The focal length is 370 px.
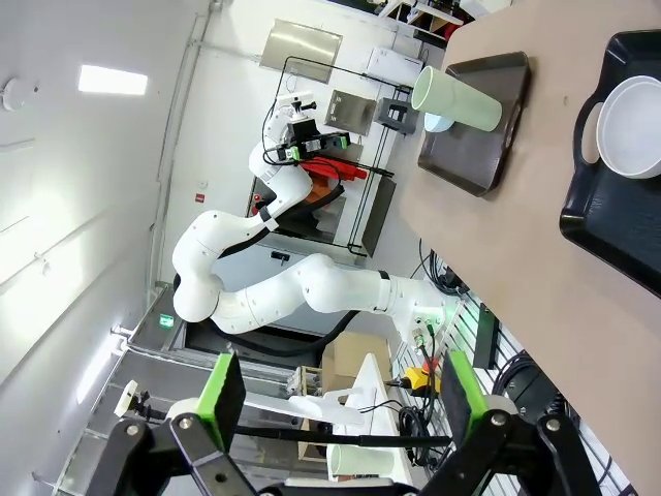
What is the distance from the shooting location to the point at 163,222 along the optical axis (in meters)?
4.25

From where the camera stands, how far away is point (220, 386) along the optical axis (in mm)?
123

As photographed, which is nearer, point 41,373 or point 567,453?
point 567,453

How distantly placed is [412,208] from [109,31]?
2358 millimetres

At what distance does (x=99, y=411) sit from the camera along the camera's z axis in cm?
257.2

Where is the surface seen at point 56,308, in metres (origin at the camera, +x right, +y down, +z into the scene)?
(-1.898, 0.337, 2.079)

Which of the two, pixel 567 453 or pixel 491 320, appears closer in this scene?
pixel 567 453

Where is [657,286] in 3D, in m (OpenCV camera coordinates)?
(0.312, 0.026, 0.263)

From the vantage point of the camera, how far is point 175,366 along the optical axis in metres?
3.28

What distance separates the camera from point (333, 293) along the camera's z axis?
89.3 centimetres

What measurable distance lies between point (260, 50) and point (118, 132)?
2.08 meters

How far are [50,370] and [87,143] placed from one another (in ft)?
5.33

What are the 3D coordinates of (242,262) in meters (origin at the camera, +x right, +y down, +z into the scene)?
(-1.074, 0.043, 4.397)

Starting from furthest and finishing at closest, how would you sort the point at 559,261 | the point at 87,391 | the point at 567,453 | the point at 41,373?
1. the point at 87,391
2. the point at 41,373
3. the point at 559,261
4. the point at 567,453

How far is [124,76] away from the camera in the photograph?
2.30 metres

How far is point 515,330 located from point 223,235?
2.279 feet

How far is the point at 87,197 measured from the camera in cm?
228.3

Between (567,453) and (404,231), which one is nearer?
(567,453)

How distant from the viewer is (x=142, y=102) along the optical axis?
108.76 inches

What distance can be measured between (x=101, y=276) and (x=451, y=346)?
9.721ft

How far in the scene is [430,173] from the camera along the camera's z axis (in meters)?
0.93

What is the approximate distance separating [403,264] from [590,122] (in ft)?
9.61

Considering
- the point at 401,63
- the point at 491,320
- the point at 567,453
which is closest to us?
the point at 567,453
